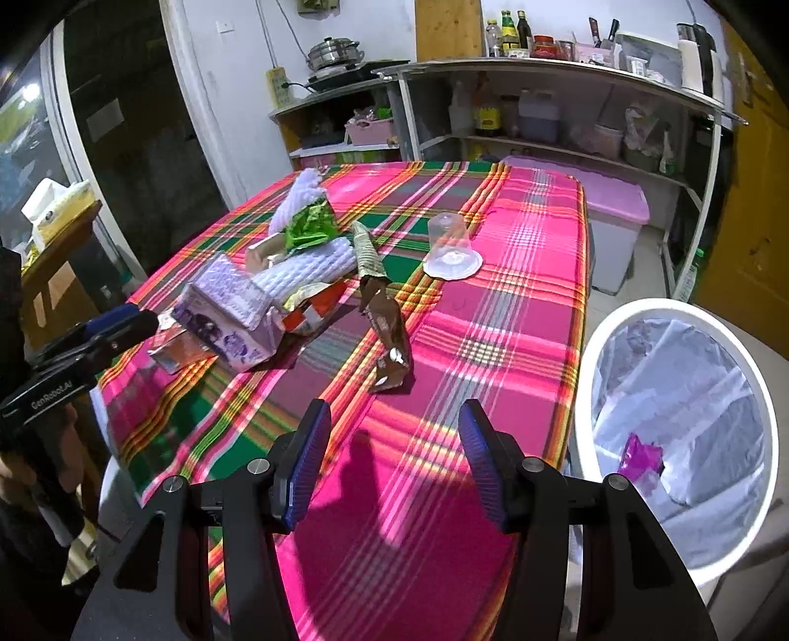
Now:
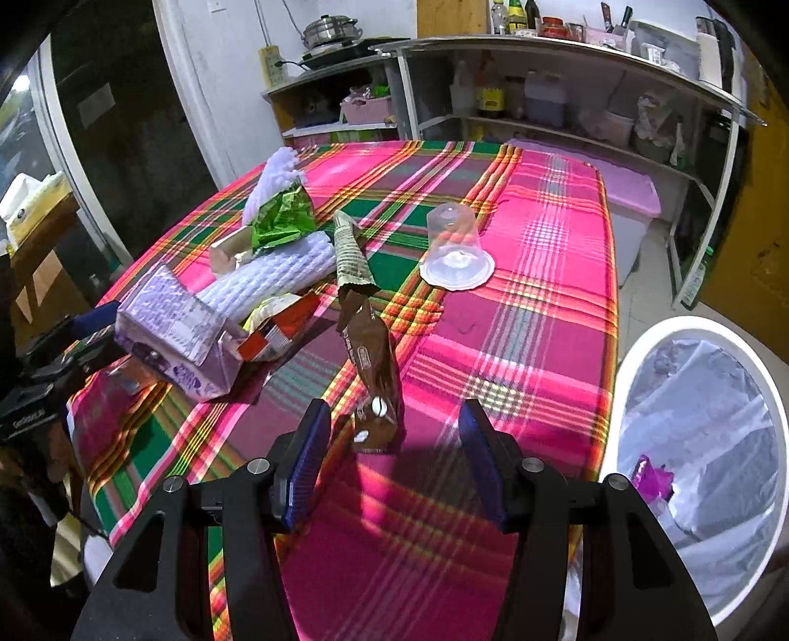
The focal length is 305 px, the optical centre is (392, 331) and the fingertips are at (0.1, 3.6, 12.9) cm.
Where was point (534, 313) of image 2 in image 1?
[514, 294]
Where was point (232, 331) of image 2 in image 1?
[278, 307]
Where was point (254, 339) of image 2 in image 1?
[294, 314]
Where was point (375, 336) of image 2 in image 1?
[390, 310]
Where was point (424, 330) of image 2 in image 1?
[427, 308]
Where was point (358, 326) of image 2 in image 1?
[377, 303]
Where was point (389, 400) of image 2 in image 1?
[402, 352]
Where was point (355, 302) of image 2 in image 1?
[374, 288]
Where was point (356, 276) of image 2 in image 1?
[373, 270]
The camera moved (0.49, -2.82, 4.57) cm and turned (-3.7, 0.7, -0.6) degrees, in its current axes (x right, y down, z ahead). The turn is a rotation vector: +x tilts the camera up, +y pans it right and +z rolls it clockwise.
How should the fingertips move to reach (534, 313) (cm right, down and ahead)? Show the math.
Same point in image 1: (514, 294)
Lens distortion: small
With the camera's turn undone = (514, 294) rotated by (3.7, -0.7, 0.6) degrees = (511, 275)
Disparity in y = 275 − 313 = -38 px
Pixels from centre = 275 − 331 = -56 px
Depth = (focal length × move down − pixels from centre × move ahead) ÷ disparity = (305 × (-2.82) − (-56) × 4.57) ÷ (-38) = (-860.1 − (-255.92)) ÷ (-38) = -604.18 ÷ (-38) = 15.9 cm
Right of the camera ≈ 8.1 cm
Down from the camera ≈ -1.0 cm
From the fingertips = (right, down, depth) − fingertips = (8.1, -1.0, 15.9) − (0.1, 3.6, 12.9) = (8.0, -4.6, 3.0) cm
Between the fingers? no
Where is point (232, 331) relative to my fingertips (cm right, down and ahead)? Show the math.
Same point in image 1: (278, 307)
Lens distortion: significant, but it mostly cancels in the depth
With the camera's turn undone = (278, 307) rotated by (3.7, -0.7, 0.6) degrees = (273, 286)
Disparity in y = 286 − 331 = -45 px
Pixels from centre = 286 − 331 = -45 px
Depth = (focal length × move down − pixels from centre × move ahead) ÷ disparity = (305 × (-2.82) − (-45) × 4.57) ÷ (-45) = (-860.1 − (-205.65)) ÷ (-45) = -654.45 ÷ (-45) = 14.5 cm
Right of the camera ≈ -8.4 cm
Down from the camera ≈ 0.0 cm
From the fingertips = (right, down, depth) − fingertips = (-8.4, 0.0, 14.5) − (0.1, 3.6, 12.9) = (-8.5, -3.6, 1.6) cm
Between the fingers? no
